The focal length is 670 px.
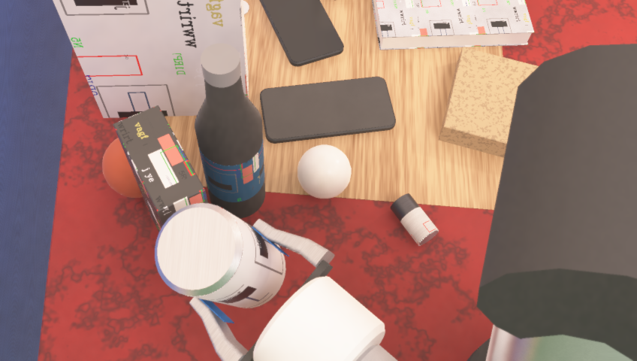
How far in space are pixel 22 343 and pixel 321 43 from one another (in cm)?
78.7

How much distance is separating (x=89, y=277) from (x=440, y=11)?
0.51m

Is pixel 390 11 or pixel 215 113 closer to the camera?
pixel 215 113

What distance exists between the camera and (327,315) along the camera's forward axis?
45.8 centimetres

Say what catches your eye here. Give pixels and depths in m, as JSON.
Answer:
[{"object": "can", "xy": [218, 258], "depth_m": 0.459}, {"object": "phone", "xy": [327, 110], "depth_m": 0.761}, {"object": "battery", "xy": [414, 219], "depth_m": 0.684}, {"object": "ball", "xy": [324, 171], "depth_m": 0.672}]

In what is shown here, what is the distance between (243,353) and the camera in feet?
1.61

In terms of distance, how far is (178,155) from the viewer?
529mm

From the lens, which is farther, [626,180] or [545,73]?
[545,73]

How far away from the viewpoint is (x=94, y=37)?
62.9 centimetres

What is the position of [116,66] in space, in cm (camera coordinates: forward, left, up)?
(67.0, 20.4, 11.5)

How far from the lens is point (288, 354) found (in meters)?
0.45

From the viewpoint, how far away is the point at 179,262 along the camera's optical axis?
0.47 meters

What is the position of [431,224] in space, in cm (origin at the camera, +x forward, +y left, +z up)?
(68.3, -11.6, -4.5)

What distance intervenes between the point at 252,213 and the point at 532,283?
0.47 m

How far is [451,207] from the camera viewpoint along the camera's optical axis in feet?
2.37

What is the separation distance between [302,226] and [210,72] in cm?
24.5

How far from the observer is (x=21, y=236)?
1.20m

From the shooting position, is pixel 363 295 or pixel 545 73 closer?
pixel 545 73
